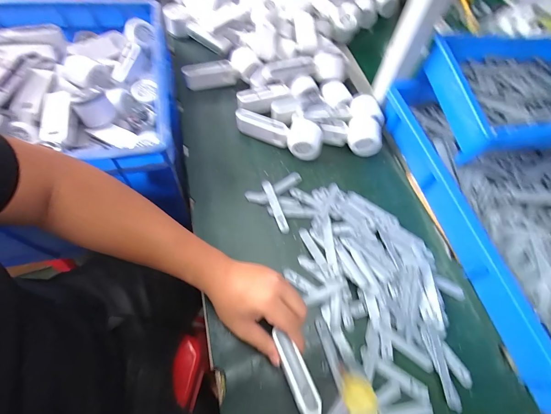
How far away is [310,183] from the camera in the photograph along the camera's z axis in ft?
1.755

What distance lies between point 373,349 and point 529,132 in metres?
0.412

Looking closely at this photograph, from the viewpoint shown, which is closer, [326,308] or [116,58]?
[326,308]

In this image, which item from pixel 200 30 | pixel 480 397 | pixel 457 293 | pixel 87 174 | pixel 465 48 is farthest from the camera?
pixel 200 30

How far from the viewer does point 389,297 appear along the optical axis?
422mm

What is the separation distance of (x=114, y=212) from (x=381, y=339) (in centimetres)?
39.1

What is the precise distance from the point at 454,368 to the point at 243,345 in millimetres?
290

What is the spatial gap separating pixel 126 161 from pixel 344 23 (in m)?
0.621

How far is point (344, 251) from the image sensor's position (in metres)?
0.463

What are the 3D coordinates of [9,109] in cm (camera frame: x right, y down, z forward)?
(-43.2, -15.9, 46.4)

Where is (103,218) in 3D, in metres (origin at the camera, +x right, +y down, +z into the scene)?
(-0.201, 0.013, 0.333)

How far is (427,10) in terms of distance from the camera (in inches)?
18.44

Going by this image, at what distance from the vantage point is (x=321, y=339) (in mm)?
409

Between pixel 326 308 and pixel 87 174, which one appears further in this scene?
pixel 326 308

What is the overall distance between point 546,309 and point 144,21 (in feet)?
2.823

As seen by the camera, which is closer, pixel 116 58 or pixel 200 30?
pixel 116 58

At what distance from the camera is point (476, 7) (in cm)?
86.1

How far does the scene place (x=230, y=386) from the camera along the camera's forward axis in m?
0.371

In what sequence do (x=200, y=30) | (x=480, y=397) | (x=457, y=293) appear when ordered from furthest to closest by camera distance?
(x=200, y=30), (x=457, y=293), (x=480, y=397)

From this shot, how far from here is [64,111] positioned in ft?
1.595

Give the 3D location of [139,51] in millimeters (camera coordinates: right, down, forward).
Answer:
(-287, -328, 603)

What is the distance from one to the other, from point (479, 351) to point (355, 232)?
23.5 cm

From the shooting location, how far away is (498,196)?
463 mm
